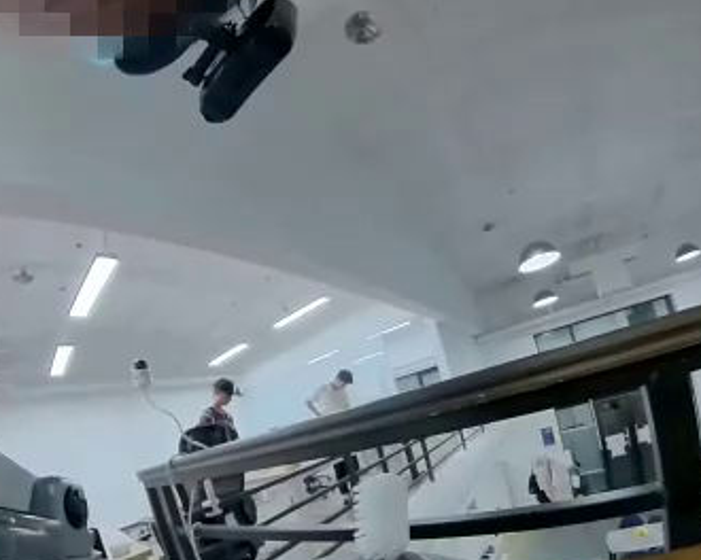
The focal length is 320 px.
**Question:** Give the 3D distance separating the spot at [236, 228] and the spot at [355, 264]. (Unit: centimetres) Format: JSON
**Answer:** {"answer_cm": 123}

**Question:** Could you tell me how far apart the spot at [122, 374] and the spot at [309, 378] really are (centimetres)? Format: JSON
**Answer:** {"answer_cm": 338}

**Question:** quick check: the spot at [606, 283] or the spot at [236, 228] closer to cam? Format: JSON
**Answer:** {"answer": "spot at [236, 228]"}

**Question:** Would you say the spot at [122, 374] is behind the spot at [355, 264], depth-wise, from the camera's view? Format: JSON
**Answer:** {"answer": true}

